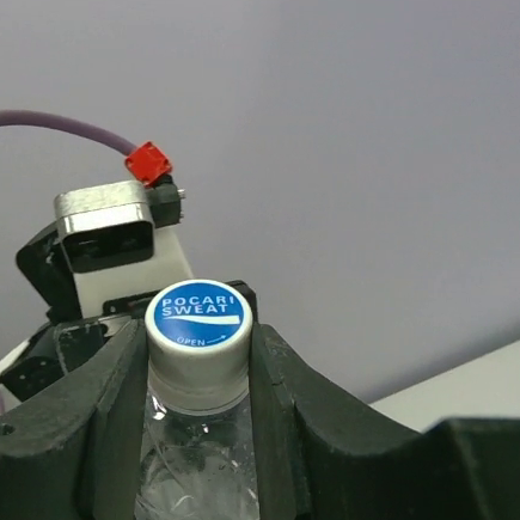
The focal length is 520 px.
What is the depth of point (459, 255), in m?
0.755
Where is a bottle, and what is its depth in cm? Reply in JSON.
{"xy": [210, 502], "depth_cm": 16.6}
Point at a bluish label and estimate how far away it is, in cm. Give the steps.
Location: (200, 310)
Endpoints: (154, 314), (244, 314)
Size in pixels = 244 - 154 = 90 px
Real size: about 2.4 cm
Depth = focal length * real size / size in pixels = 520 * 2.4 / 90 = 13.9 cm
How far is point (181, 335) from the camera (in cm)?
13.2
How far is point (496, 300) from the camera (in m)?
0.796
